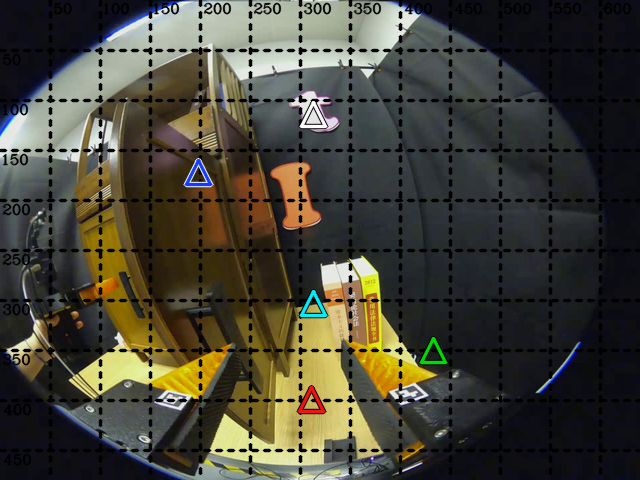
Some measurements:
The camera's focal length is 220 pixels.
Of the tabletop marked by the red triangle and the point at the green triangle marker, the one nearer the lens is the tabletop marked by the red triangle.
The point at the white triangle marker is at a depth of 868 millimetres.
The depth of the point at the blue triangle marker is 253 millimetres.
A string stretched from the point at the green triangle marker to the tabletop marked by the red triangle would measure 873 millimetres.
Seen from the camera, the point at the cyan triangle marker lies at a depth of 984 millimetres.
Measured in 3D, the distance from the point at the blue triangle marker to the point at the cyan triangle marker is 876 millimetres.
